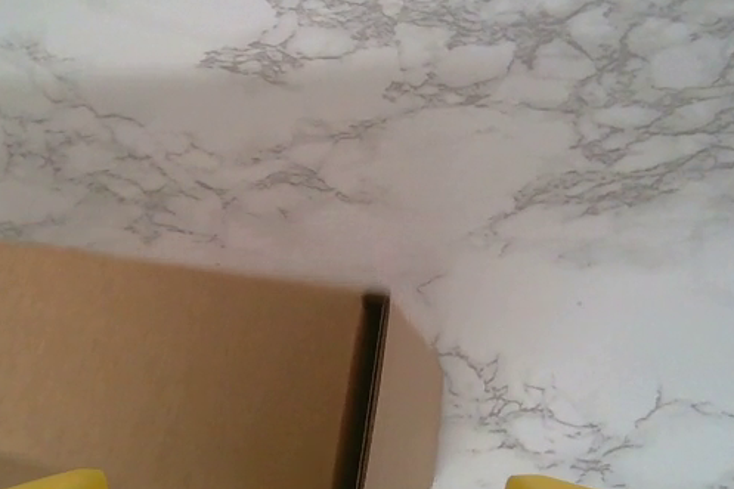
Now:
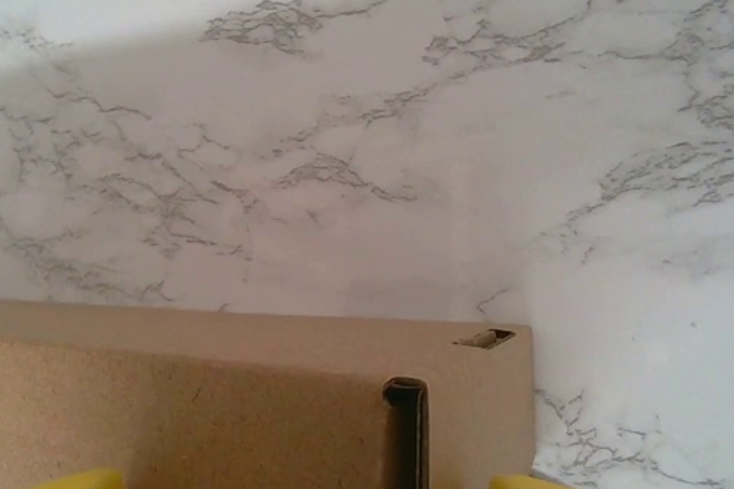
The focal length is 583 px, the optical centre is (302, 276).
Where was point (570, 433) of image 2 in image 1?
[487, 390]
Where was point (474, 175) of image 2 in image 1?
[419, 186]
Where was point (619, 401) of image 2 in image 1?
[525, 363]
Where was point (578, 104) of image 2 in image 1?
[499, 138]
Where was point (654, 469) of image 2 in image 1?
[551, 416]
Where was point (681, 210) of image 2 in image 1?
[571, 219]
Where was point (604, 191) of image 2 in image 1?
[517, 203]
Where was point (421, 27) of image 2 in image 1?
[383, 73]
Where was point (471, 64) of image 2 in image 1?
[420, 103]
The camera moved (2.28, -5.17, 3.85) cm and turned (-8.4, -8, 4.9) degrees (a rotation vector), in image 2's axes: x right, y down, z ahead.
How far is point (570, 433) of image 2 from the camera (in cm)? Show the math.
Same point in image 1: (487, 390)
Lens distortion: small
With the camera's turn undone = (487, 390) rotated by (8.4, 8, -4.9) degrees = (583, 287)
Shift in y = 287 − 433 = -146 px
Pixels from centre = 287 − 276 = 11 px
Depth = (focal length × move down − pixels from centre × move ahead) ÷ shift = (583 × (-5.17) − 11 × 3.85) ÷ (-146) = (-3014.11 − 42.35) ÷ (-146) = -3056.46 ÷ (-146) = 20.9 cm
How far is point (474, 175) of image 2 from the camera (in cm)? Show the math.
Same point in image 1: (419, 186)
Lens distortion: small
With the camera's turn undone = (419, 186) rotated by (8.4, 8, -4.9) degrees = (500, 76)
Shift in y = 76 − 175 = -99 px
Pixels from centre = 76 − 276 = -200 px
Depth = (focal length × move down − pixels from centre × move ahead) ÷ shift = (583 × (-5.17) − (-200) × 3.85) ÷ (-99) = (-3014.11 − (-770)) ÷ (-99) = -2244.11 ÷ (-99) = 22.7 cm
